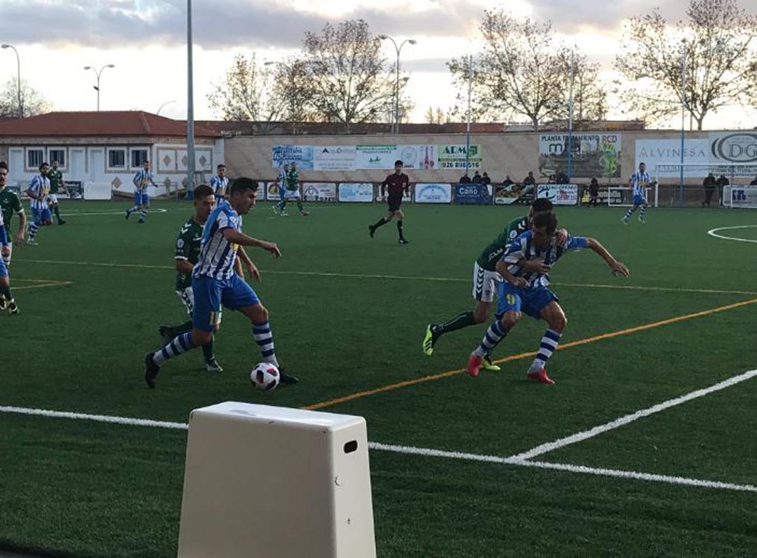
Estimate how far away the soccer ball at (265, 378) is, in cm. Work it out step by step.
Edge pixels: (249, 376), (280, 376)
Actual span ≈ 25.1 cm
Span in the image = 280 − 249 = 31 px
Focal length ≈ 1240 px
Distance = focal length × actual span / span in the image = 1240 × 25.1 / 31 = 1004.0 cm
